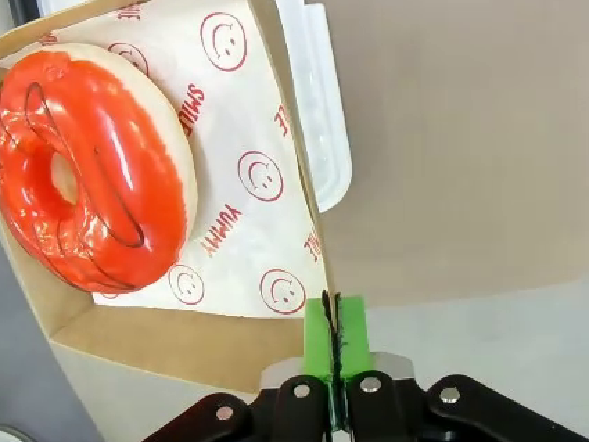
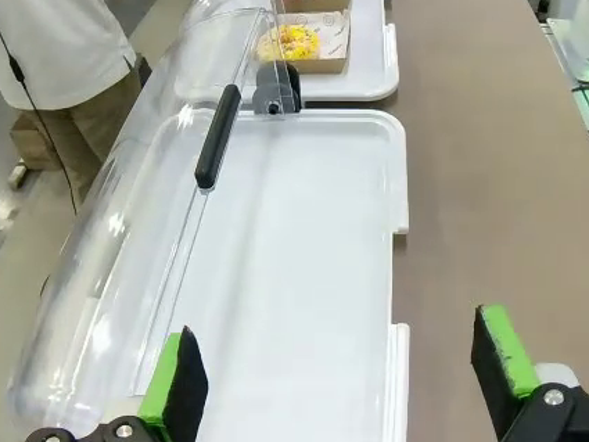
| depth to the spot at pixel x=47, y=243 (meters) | 1.750 |
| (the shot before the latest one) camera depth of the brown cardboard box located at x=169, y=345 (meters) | 0.197 |
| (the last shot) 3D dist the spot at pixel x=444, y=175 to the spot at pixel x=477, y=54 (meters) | 0.259 |
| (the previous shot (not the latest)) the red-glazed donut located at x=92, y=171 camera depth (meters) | 0.138 |
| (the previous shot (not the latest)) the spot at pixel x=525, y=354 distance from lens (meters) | 1.119 |
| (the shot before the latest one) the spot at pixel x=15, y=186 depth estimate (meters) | 0.157 |
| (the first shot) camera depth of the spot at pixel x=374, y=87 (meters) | 0.418 |
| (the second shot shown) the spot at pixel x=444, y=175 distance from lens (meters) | 0.554 |
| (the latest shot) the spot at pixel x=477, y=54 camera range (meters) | 0.690 |
